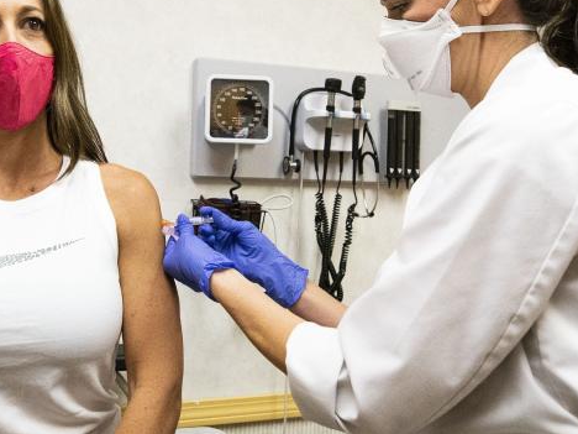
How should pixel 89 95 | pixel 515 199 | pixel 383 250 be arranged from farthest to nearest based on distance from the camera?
pixel 383 250, pixel 89 95, pixel 515 199

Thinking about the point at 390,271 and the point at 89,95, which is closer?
the point at 390,271

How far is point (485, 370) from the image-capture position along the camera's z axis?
0.84 metres

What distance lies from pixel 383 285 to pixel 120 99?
132 centimetres

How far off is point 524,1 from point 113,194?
786mm

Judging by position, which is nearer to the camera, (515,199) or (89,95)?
(515,199)

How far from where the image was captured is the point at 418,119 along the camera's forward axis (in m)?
2.23

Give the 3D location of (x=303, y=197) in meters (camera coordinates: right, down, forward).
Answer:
(0.05, -0.07, 2.15)

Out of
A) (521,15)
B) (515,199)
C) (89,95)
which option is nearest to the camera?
(515,199)

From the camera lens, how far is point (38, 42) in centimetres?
120

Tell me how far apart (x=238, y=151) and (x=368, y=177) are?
471 millimetres

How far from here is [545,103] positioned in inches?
33.1

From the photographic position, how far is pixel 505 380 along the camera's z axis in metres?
0.88

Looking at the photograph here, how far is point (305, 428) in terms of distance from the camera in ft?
7.24

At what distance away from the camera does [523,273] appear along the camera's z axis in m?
0.80

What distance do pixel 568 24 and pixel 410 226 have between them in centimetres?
46

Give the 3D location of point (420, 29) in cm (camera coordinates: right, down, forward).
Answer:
(22, -32, 110)

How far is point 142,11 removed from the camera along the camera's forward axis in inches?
76.4

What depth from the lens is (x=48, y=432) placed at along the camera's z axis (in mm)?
1102

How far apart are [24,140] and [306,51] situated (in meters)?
1.15

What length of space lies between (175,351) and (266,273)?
0.28m

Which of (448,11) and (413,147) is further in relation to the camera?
(413,147)

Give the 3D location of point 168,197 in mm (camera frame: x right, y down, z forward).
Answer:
(-372, -62, 2008)
